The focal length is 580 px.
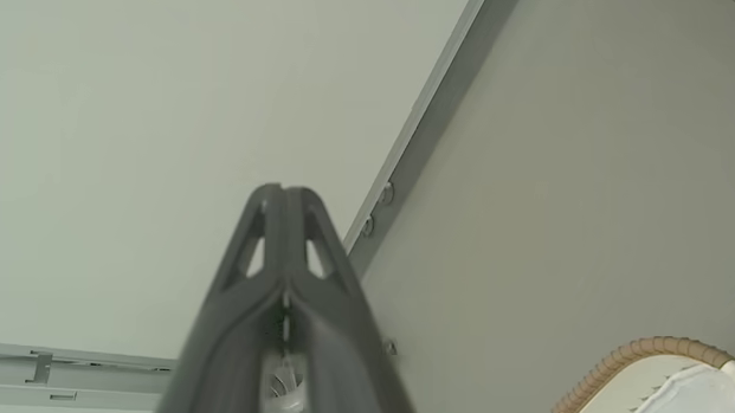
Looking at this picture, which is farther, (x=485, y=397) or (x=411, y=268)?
(x=411, y=268)

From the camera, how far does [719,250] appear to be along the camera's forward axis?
0.558 metres

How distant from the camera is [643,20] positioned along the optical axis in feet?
2.173

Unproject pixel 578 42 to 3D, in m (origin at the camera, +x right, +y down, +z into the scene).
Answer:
(0.244, -0.195, 0.736)

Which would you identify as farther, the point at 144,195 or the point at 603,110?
the point at 144,195

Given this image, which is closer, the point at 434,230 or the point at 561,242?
the point at 561,242

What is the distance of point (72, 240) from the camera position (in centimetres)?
81.5

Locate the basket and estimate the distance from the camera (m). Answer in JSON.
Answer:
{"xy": [631, 374], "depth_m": 0.443}

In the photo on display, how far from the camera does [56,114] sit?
69.2 centimetres

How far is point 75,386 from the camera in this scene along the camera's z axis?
2.975ft

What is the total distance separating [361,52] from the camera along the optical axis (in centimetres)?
79.3

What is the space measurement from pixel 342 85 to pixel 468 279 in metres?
0.319

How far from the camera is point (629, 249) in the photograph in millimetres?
634

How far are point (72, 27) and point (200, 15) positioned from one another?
0.152m

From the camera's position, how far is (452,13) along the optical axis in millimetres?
802

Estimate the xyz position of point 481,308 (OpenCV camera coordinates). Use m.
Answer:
(0.146, 0.134, 0.811)

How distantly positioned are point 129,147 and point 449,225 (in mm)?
475

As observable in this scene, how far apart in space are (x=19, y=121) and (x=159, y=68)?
0.628 feet
